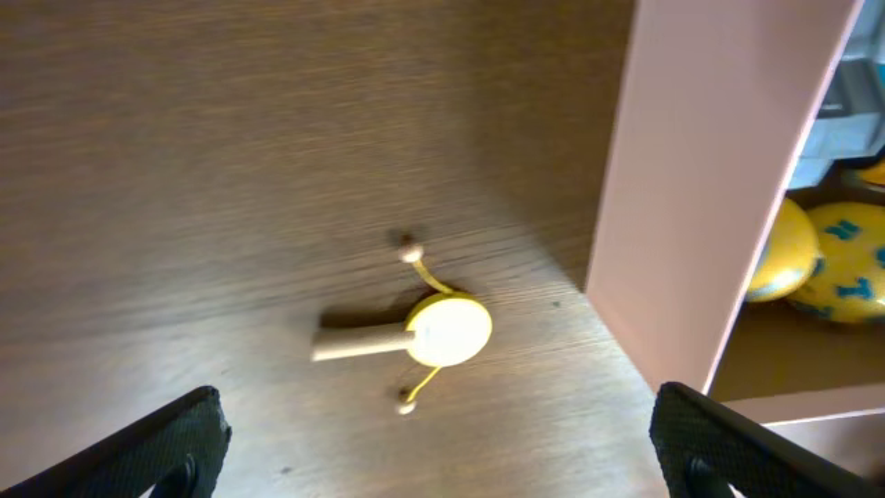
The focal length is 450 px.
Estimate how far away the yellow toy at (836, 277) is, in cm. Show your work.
Physical size: about 6.1 cm
Endpoints: (836, 204), (836, 321)
Size in the image = 321 - 204 = 117 px
Distance = focal length * physical size / size in the image = 450 * 6.1 / 117 = 23.5 cm
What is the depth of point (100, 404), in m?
0.267
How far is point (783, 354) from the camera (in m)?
0.228
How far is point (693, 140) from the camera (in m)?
0.172
